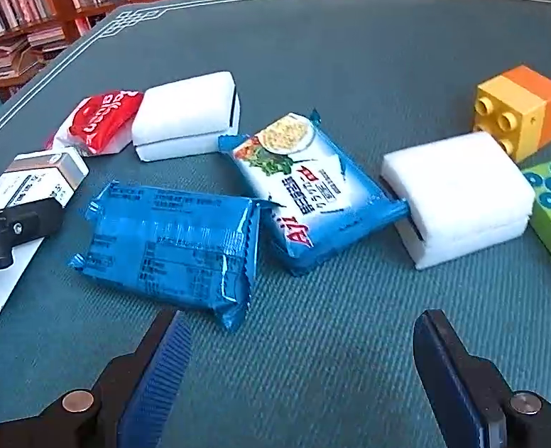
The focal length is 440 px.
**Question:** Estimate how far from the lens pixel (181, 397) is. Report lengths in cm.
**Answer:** 15.4 centimetres

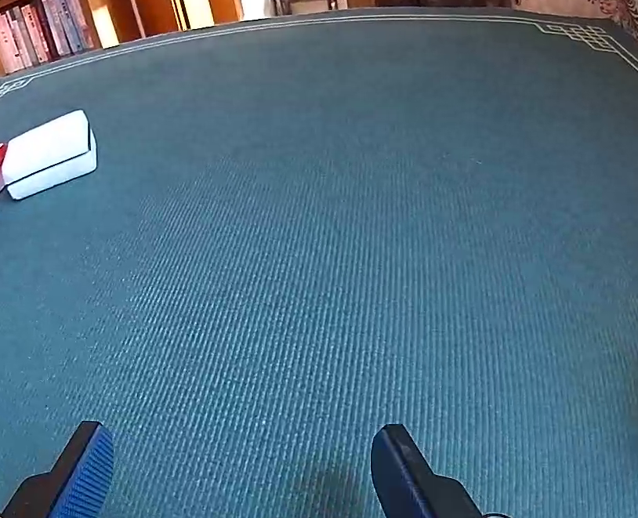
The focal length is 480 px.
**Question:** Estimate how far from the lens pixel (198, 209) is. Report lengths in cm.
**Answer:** 23.5 centimetres

